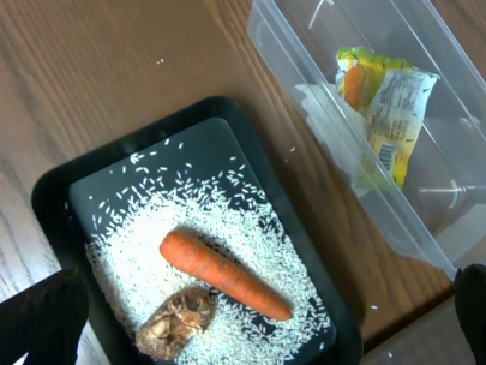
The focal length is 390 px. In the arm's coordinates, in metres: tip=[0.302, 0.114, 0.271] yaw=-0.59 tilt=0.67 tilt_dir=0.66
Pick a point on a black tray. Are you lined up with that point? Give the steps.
Black tray: at (82, 178)
Where the gripper would land if it went straight down: (197, 234)
Offset right in the image ≈ -0.104 m
Offset up in the image ≈ 0.049 m
Image right, in the arm's axes = (cos(yaw), sin(yaw)) = (cos(-0.59), sin(-0.59)) = (0.831, -0.556)
Image up, in the arm's axes = (-sin(yaw), cos(yaw)) = (0.556, 0.831)
Move = offset right × image right + offset up × image up = -0.104 × (0.831, -0.556) + 0.049 × (0.556, 0.831) = (-0.059, 0.099) m
Target = tip + move = (0.302, 0.114) + (-0.059, 0.099) = (0.243, 0.213) m
Length of the move = √((-0.059)² + 0.099²) = 0.115 m
Lined up (within 0.02 m)? 0.115 ≥ 0.02, so no
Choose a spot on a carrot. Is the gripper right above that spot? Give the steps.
Carrot: at (186, 251)
Where the gripper would land if it went straight down: (197, 234)
Offset right in the image ≈ -0.010 m
Offset up in the image ≈ -0.013 m
Image right, in the arm's axes = (cos(yaw), sin(yaw)) = (cos(-0.59), sin(-0.59)) = (0.831, -0.556)
Image up, in the arm's axes = (-sin(yaw), cos(yaw)) = (0.556, 0.831)
Move = offset right × image right + offset up × image up = -0.010 × (0.831, -0.556) + (-0.013) × (0.556, 0.831) = (-0.016, -0.005) m
Target = tip + move = (0.302, 0.114) + (-0.016, -0.005) = (0.286, 0.109) m
Length of the move = √((-0.016)² + (-0.005)²) = 0.017 m
Lined up (within 0.02 m)? 0.017 < 0.02, so yes
